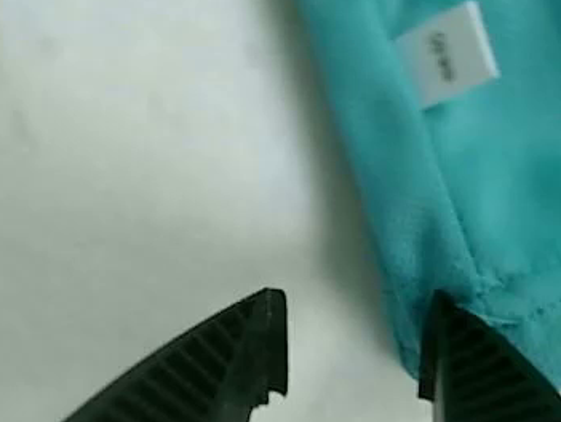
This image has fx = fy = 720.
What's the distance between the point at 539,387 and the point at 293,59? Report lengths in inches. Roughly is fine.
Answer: 3 inches
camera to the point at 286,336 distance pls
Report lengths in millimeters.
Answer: 129 millimeters
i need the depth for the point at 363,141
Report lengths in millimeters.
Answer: 130 millimeters
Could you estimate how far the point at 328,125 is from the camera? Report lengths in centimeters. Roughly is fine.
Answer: 14 centimeters
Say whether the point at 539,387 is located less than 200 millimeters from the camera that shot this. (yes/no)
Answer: yes
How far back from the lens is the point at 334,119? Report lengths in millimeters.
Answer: 136 millimeters
